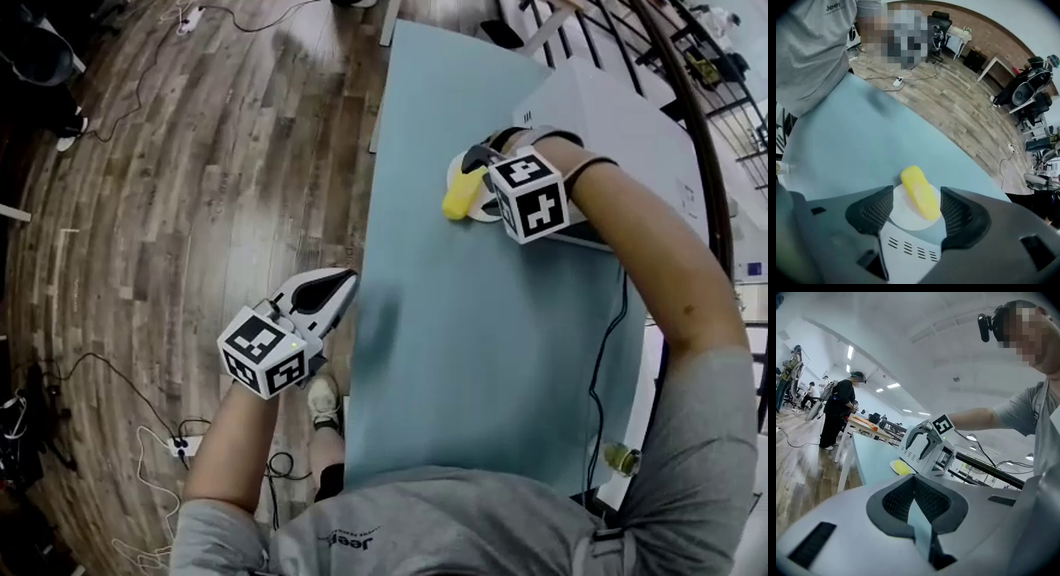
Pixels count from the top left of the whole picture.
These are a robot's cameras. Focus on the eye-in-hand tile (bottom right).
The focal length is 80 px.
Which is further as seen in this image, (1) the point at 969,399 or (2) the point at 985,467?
(1) the point at 969,399

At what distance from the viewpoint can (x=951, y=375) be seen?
2.630 meters

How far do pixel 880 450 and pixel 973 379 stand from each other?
3.551 m

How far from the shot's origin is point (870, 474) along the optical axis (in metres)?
0.256

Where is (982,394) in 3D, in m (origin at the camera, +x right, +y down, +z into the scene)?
(2.606, -1.585, 2.776)

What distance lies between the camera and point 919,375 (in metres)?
2.466

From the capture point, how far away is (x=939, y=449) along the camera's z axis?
1.464 feet

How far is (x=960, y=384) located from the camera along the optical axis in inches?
111.90

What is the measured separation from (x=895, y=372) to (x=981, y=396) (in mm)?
3343

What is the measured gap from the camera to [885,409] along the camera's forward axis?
625.1cm

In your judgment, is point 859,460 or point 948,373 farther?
point 948,373

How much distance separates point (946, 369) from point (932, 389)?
36.00 inches

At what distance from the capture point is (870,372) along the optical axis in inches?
167.80

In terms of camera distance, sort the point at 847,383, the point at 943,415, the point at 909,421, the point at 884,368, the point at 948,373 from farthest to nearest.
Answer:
the point at 909,421 → the point at 948,373 → the point at 884,368 → the point at 847,383 → the point at 943,415

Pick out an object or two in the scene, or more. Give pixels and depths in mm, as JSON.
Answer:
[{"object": "plate", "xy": [892, 464], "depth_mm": 388}]

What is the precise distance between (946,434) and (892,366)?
96.19 inches

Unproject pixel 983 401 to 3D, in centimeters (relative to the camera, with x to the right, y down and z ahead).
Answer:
(288.1, -141.1, 307.5)

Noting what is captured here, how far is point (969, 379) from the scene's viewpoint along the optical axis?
2456 millimetres
